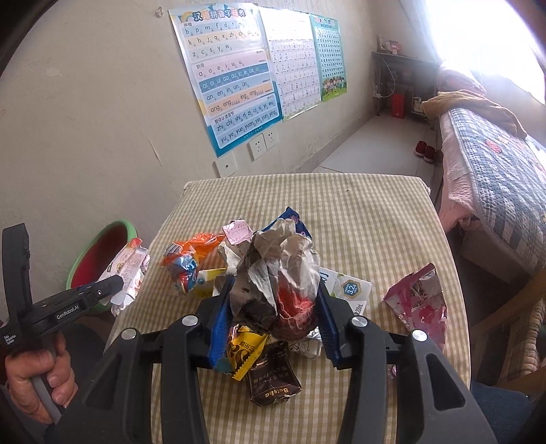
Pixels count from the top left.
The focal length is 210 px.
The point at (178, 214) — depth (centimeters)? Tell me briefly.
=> The point at (178, 214) is at a depth of 42.1 centimeters.
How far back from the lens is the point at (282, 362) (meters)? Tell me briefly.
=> The point at (282, 362) has a depth from the camera of 0.179 meters.
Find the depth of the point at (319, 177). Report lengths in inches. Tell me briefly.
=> In camera coordinates, the point at (319, 177) has a depth of 16.2 inches.
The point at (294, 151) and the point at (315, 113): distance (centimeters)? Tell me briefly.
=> The distance separating the point at (294, 151) and the point at (315, 113) is roughly 28.6 centimeters.
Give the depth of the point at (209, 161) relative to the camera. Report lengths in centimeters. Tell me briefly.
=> The camera is separated from the point at (209, 161) by 68.8 centimeters.
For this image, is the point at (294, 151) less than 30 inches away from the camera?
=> No.
